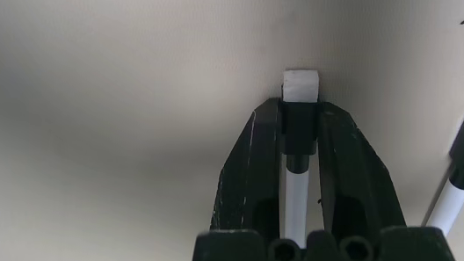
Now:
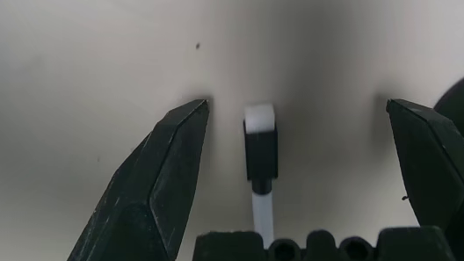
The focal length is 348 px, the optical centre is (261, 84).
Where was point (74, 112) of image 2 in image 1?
[315, 77]
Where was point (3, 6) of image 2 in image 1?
out of view
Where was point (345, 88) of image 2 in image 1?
out of view
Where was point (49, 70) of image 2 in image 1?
[311, 30]
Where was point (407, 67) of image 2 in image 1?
out of view
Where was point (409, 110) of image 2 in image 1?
on the gripper
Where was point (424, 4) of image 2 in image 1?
out of view
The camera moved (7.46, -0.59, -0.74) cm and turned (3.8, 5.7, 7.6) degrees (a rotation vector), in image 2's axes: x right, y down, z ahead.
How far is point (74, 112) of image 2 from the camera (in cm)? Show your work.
Same point in image 1: (315, 77)
Lens distortion: small
With the camera's turn undone = (315, 77) rotated by (-3.8, -5.7, -7.6) degrees = (280, 95)
Shift in x = 280 - 74 = 206 px
Pixels from centre = 280 - 261 = 19 px
Depth = (focal length * move right - pixels from centre * move ahead) / shift = (348 * 7.46 - 19 * (-0.74)) / 206 = (2596.08 - (-14.06)) / 206 = 2610.14 / 206 = 12.7 cm
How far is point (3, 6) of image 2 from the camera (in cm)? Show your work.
Same point in image 1: out of view, so can't triangulate
Depth by eye: about 10.5 cm
